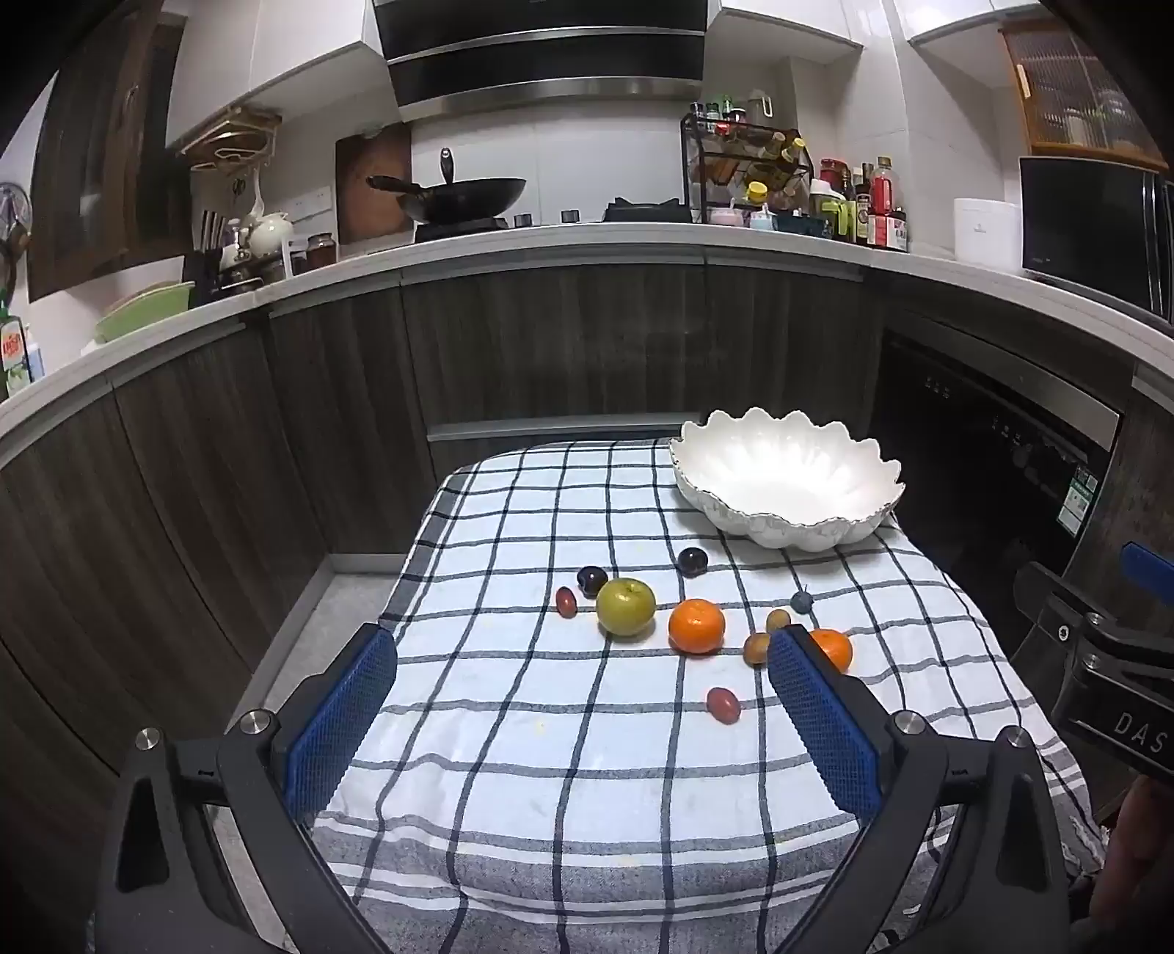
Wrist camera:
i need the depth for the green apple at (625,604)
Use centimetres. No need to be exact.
34 centimetres
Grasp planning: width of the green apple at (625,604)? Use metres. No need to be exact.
0.05 metres
